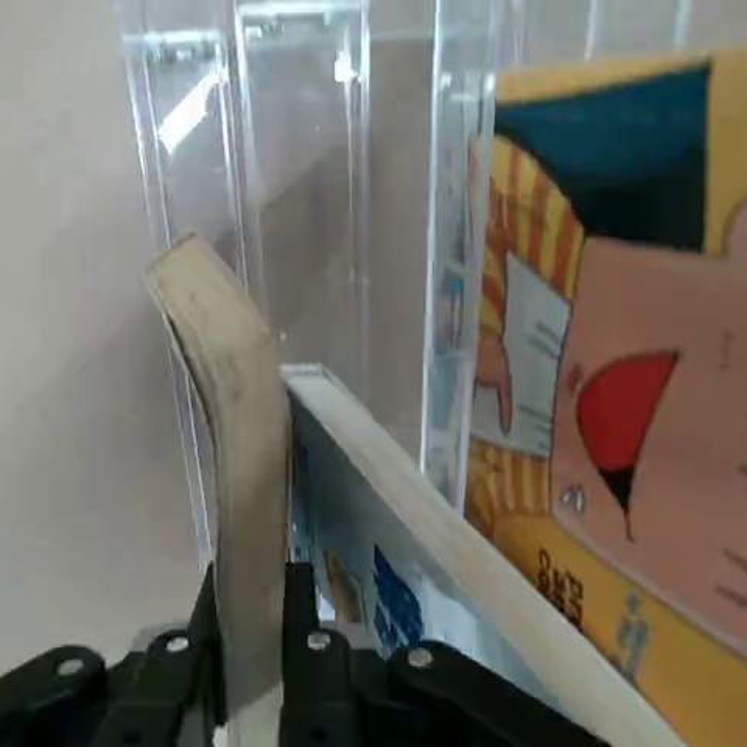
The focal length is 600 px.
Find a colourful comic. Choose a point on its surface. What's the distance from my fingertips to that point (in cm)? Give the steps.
Where the fingertips would meet: at (266, 587), depth ≈ 15.6 cm
Colourful comic: at (631, 470), depth ≈ 10.7 cm
Forward = object depth - fingertip depth = 10.7 - 15.6 = -4.9 cm
Right of the fingertips ≈ 6.8 cm
Down from the fingertips ≈ -3.8 cm
Total distance = √(forward² + right² + down²) = √((-4.9)² + 6.8² + (-3.8)²) = 9.2 cm
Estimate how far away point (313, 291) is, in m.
0.340
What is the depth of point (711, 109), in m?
0.082
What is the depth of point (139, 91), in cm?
29.6
